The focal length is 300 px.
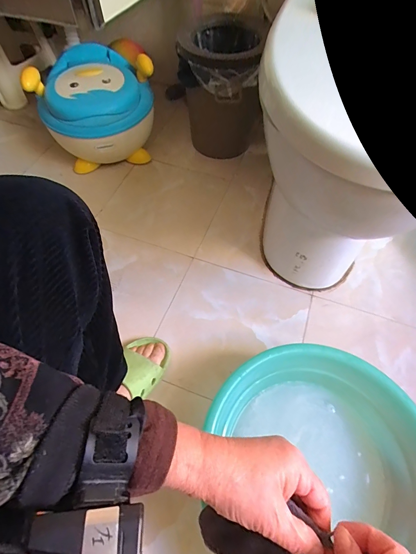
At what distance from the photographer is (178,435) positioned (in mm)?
229

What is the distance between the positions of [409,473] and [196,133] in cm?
95.3

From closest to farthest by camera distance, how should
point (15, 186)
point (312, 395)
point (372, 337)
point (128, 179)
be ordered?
point (15, 186), point (312, 395), point (372, 337), point (128, 179)

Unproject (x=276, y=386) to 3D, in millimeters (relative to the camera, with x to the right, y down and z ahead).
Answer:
(124, 199, 537)

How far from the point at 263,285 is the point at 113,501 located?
1.811ft

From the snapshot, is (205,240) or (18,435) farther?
(205,240)

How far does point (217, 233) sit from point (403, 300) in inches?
18.42

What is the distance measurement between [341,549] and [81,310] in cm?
27.7

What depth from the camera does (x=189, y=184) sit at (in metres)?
0.876

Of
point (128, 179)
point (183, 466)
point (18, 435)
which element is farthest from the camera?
point (128, 179)

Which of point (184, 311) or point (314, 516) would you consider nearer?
point (314, 516)

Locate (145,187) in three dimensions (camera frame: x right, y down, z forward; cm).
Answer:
(-18.1, -26.0, 85.8)

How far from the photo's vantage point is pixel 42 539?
0.180m

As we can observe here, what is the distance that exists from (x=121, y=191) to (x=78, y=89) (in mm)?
291

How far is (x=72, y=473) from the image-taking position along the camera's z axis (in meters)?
0.199

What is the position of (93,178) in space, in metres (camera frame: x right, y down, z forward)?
(-0.353, -0.305, 0.916)

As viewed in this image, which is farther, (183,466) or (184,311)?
(184,311)

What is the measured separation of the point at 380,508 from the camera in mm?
436

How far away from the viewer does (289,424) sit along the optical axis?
1.671ft

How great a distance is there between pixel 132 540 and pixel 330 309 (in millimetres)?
590

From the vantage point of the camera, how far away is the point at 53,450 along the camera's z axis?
19.4 centimetres

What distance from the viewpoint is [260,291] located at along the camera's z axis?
27.07 inches

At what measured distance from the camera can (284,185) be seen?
0.519 m
